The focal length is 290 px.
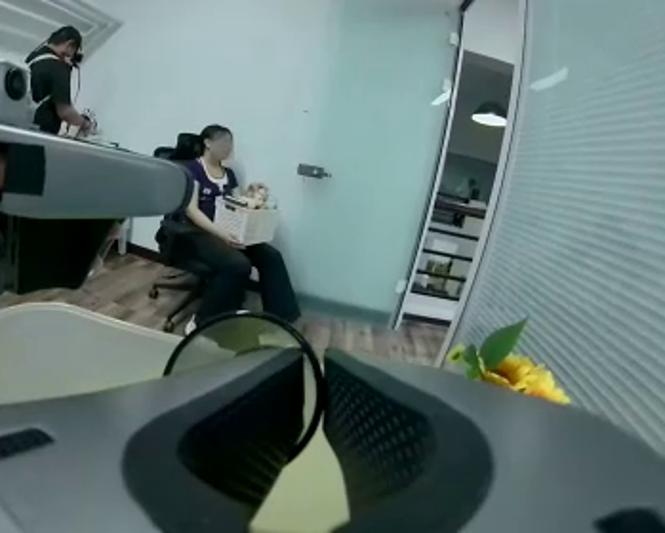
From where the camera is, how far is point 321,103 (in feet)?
5.017

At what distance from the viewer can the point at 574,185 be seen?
0.522 meters

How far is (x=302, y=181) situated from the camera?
170.1 centimetres

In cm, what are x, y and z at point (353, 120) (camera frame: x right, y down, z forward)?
(13.1, -85.1, 154.9)

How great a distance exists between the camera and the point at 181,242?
4.633 feet

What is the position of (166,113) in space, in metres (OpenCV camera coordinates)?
(-1.156, -1.026, 1.625)

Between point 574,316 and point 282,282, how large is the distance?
4.592ft

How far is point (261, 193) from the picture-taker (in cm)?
161.8

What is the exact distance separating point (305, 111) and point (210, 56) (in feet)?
2.556

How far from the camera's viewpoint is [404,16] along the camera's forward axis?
50.65 inches

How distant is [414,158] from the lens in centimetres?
159.5

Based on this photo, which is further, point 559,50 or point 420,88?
point 420,88

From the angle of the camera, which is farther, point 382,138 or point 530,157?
point 382,138

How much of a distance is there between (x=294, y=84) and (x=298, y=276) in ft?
4.017

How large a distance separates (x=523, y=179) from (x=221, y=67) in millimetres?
1805

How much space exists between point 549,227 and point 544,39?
1.857ft

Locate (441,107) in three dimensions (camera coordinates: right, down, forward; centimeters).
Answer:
(65.3, -90.8, 146.8)

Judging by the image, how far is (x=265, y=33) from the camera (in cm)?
139.5

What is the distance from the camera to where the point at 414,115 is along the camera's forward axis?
1.502 meters

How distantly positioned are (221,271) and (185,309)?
1.471 feet
